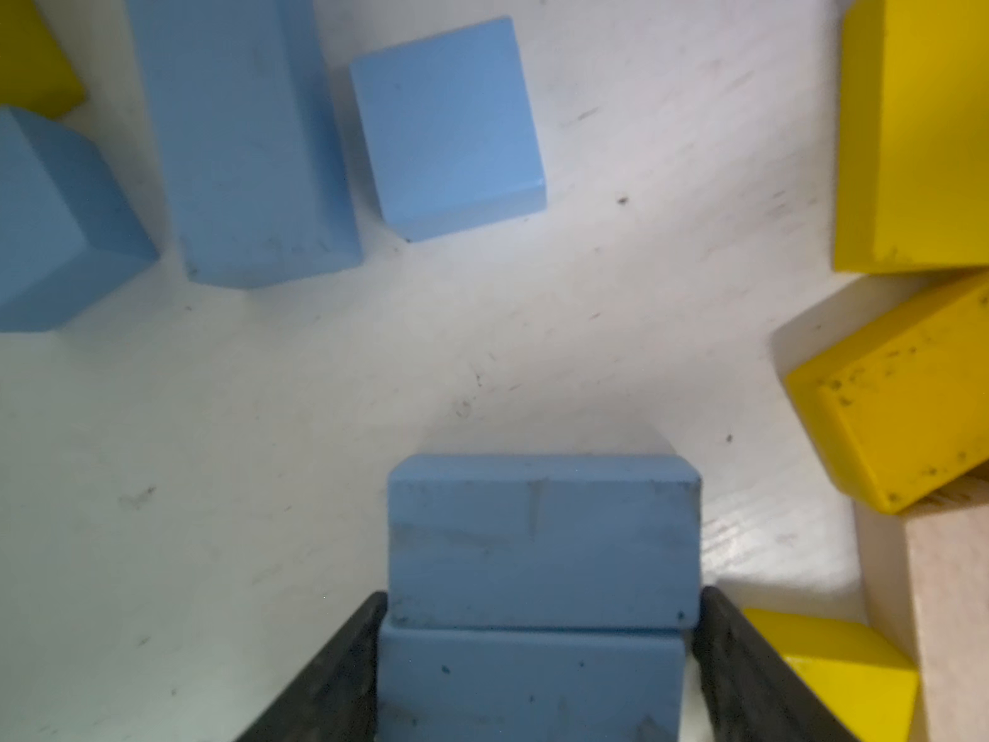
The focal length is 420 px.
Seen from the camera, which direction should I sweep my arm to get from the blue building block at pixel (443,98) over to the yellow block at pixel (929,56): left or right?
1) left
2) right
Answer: 2
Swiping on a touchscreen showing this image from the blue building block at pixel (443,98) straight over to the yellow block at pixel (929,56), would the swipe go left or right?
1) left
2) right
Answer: 2
